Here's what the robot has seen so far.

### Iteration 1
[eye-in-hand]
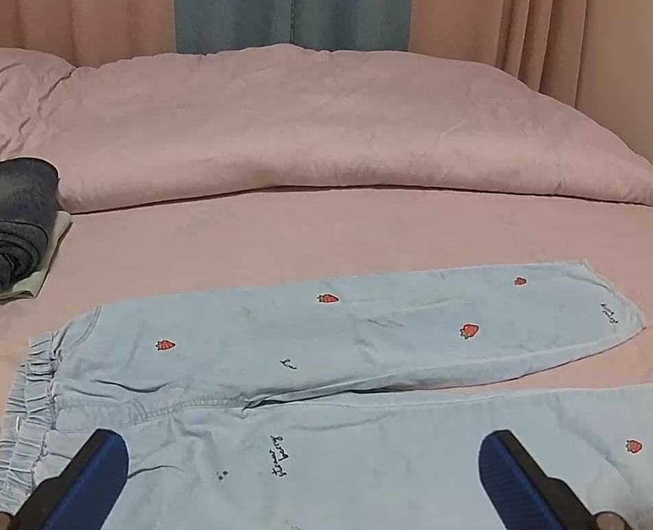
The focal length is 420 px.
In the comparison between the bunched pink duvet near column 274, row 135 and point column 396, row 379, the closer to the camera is point column 396, row 379.
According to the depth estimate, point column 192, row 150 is 0.625 metres from the camera.
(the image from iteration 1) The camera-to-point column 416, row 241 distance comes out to 0.568 metres.
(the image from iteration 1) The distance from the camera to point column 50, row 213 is 0.516 metres.

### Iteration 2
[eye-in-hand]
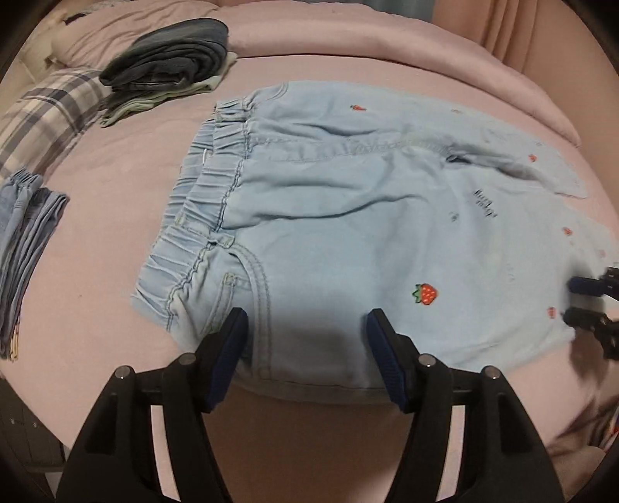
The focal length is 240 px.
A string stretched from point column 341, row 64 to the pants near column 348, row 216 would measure 0.397 metres.
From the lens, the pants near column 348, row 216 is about 0.149 metres away.
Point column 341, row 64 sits 0.352 metres from the camera.
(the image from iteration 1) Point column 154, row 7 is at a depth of 1.097 metres.
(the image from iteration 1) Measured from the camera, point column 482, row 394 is 0.356 metres away.
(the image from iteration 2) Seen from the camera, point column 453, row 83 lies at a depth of 0.371 metres.
